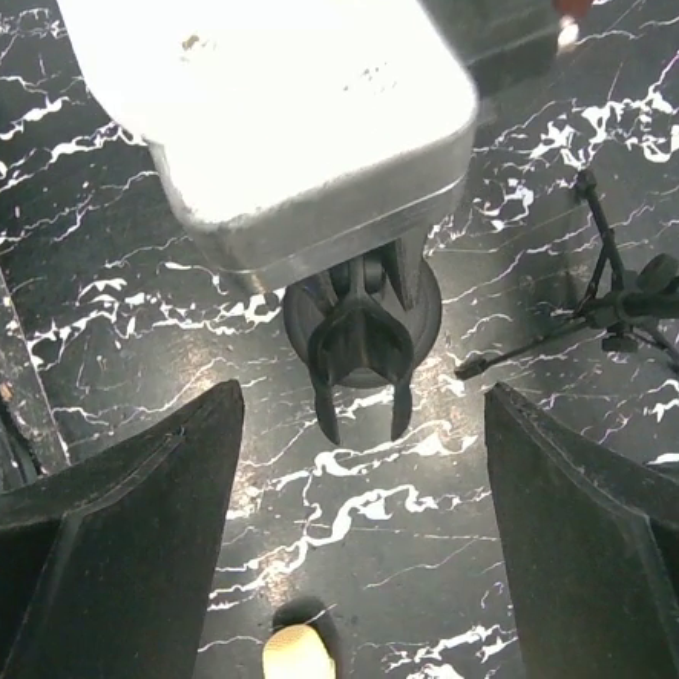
How far are the tips of the gripper jaws from the tripod at (653, 295)? [cm]
The distance from the fingertips to the tripod at (653, 295) is 22.3 cm.
